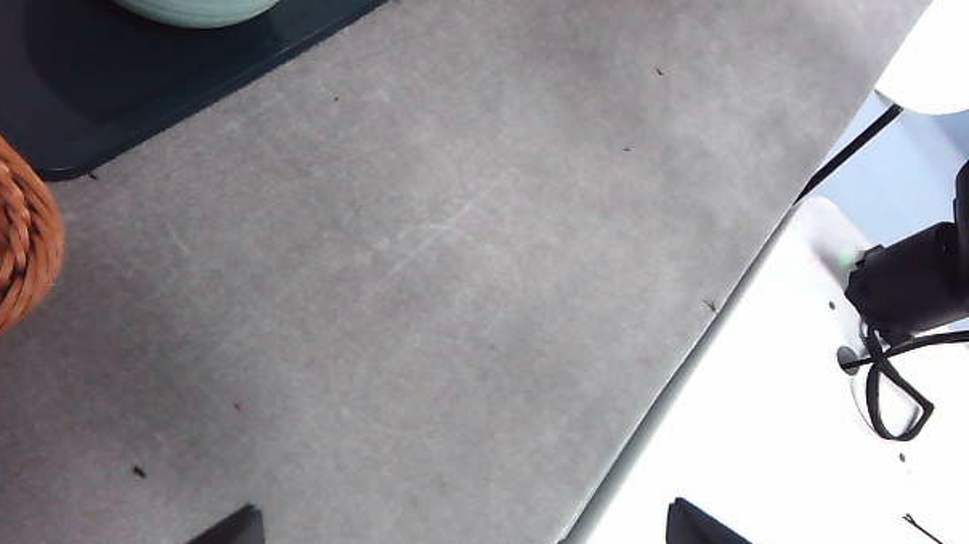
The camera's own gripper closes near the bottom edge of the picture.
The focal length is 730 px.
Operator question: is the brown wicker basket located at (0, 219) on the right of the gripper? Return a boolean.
False
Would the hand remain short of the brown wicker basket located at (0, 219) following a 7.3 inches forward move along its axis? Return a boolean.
False
